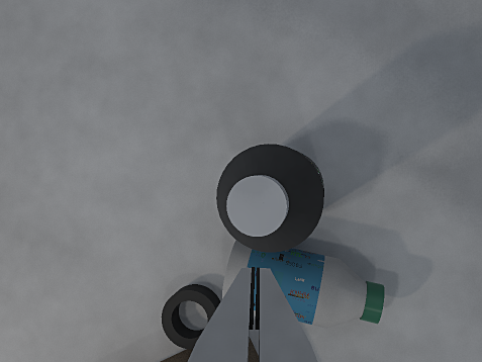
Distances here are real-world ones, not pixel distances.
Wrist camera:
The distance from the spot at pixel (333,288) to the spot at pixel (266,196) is 14 cm.
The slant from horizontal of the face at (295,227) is 59°.
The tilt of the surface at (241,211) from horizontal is 0°.
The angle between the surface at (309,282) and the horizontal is 23°.
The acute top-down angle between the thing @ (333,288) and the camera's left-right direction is 11°.
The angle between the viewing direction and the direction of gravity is 11°.
